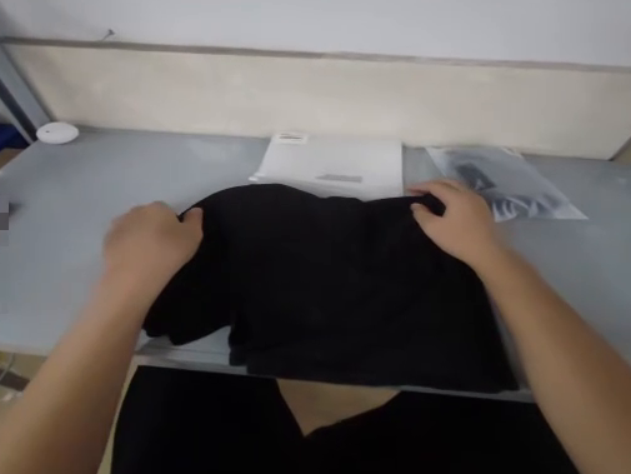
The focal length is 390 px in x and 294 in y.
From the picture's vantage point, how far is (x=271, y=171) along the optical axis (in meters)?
0.53

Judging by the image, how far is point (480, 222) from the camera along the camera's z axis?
425mm

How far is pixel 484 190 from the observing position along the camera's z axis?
0.48 metres

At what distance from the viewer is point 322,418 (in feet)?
2.30

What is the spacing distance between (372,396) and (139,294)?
460mm

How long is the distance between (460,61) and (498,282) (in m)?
0.40

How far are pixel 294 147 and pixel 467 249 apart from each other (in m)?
0.30

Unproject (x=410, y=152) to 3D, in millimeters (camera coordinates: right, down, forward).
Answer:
(147, -172, 587)

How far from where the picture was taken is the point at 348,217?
0.52 metres

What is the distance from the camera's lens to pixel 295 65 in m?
0.50

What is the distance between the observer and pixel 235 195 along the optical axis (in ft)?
1.64

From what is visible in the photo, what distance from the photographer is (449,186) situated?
439 millimetres

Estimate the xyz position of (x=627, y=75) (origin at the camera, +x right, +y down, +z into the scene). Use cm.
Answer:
(45.7, -30.5, 51.9)

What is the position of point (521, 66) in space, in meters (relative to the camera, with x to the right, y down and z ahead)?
(0.300, -0.320, 0.508)

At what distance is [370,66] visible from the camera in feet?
1.66

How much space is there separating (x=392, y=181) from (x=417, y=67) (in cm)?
22.3
